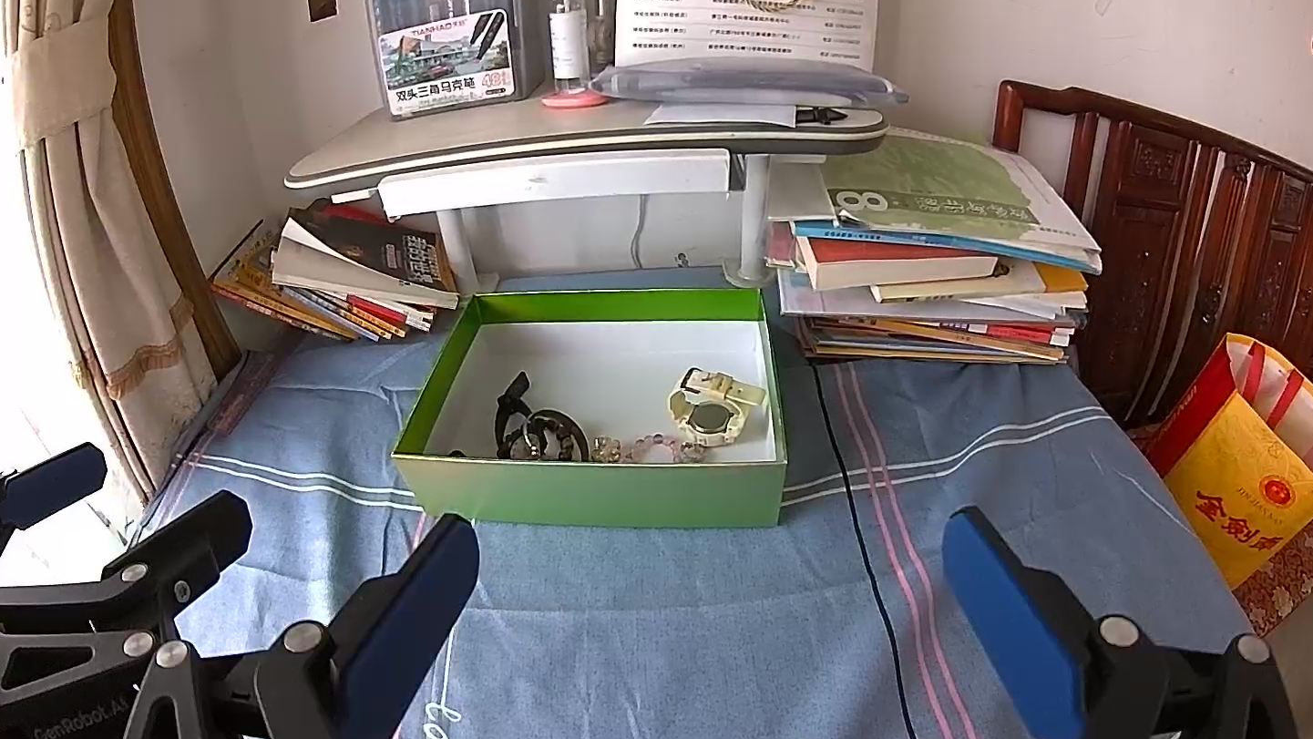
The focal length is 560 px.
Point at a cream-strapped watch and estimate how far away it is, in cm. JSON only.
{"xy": [709, 407], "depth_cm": 46.6}
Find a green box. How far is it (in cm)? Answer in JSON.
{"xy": [602, 358], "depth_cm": 53.2}
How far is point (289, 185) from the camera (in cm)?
33.7
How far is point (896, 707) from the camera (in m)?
0.283
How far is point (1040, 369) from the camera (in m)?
0.516
